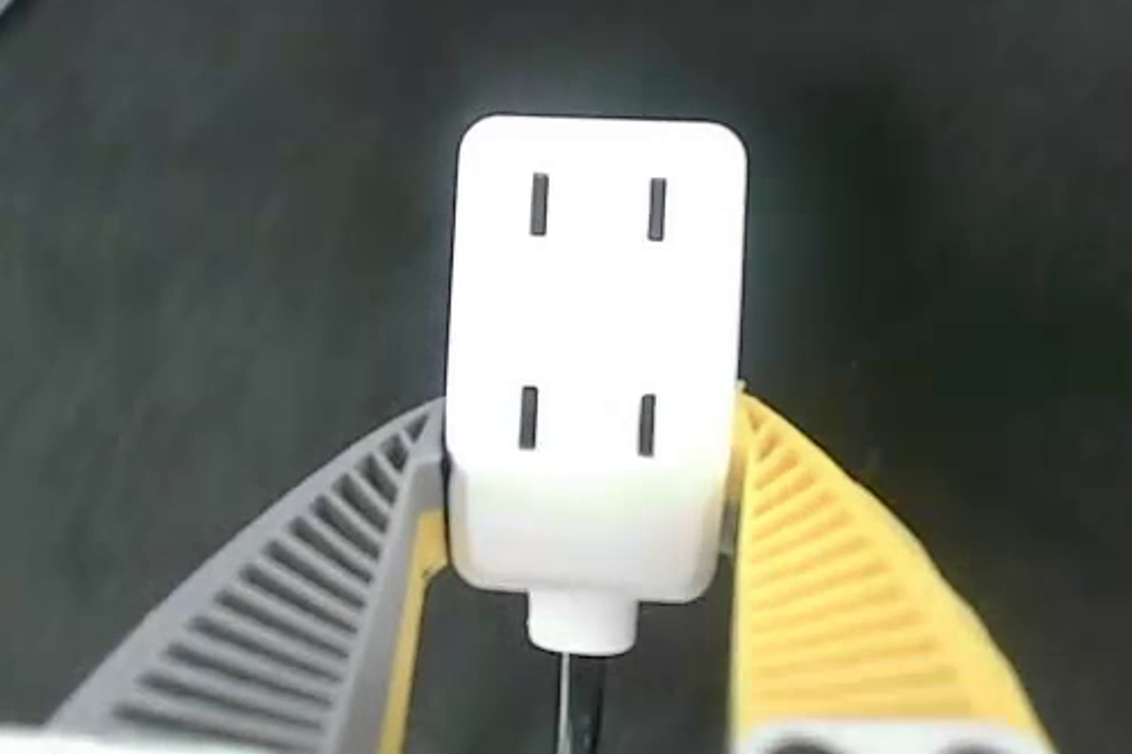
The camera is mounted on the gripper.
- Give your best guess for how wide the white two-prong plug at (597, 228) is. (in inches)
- 1.2 inches
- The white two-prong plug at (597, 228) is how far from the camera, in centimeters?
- 11.1 centimeters
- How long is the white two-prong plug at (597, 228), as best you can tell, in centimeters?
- 5.9 centimeters
